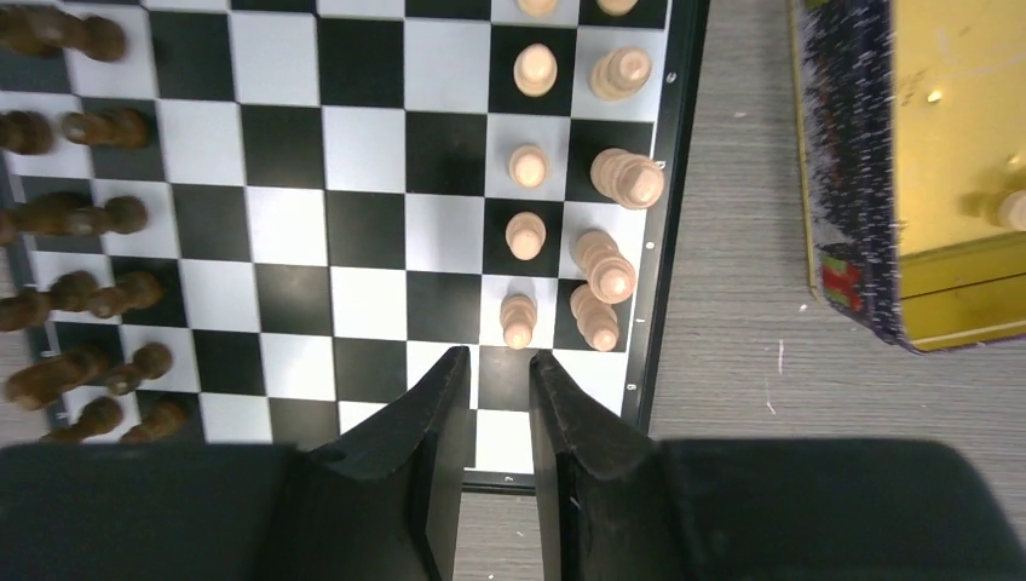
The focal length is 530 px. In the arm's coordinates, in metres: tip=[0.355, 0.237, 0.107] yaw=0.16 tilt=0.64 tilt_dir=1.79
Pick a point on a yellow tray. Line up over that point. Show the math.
Yellow tray: at (956, 97)
Spot straight below the gripper: (504, 306)
Gap right in the picture: about 0.176 m
Gap up in the picture: about 0.080 m
Picture right, in the arm's axes = (cos(yaw), sin(yaw)) = (cos(0.16), sin(0.16)) = (0.987, 0.159)
Picture up, in the arm's axes = (-sin(yaw), cos(yaw)) = (-0.159, 0.987)
Move = gap right * picture right + gap up * picture up = 0.176 * (0.987, 0.159) + 0.080 * (-0.159, 0.987) = (0.161, 0.107) m
Goal = tip + move = (0.355, 0.237) + (0.161, 0.107) = (0.516, 0.344) m
Distance to move = sqrt(0.161^2 + 0.107^2) = 0.193 m
Already lined up (within 0.02 m)? 0.193 >= 0.02, so no
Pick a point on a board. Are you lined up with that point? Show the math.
Board: at (363, 151)
Spot straight below the gripper: (504, 306)
Gap right in the picture: about -0.055 m
Gap up in the picture: about 0.060 m
Picture right, in the arm's axes = (cos(yaw), sin(yaw)) = (cos(0.16), sin(0.16)) = (0.987, 0.159)
Picture up, in the arm's axes = (-sin(yaw), cos(yaw)) = (-0.159, 0.987)
Move = gap right * picture right + gap up * picture up = -0.055 * (0.987, 0.159) + 0.060 * (-0.159, 0.987) = (-0.064, 0.050) m
Goal = tip + move = (0.355, 0.237) + (-0.064, 0.050) = (0.291, 0.287) m
Distance to move = sqrt((-0.064)^2 + 0.050^2) = 0.081 m
Lined up (within 0.02 m)? 0.081 >= 0.02, so no
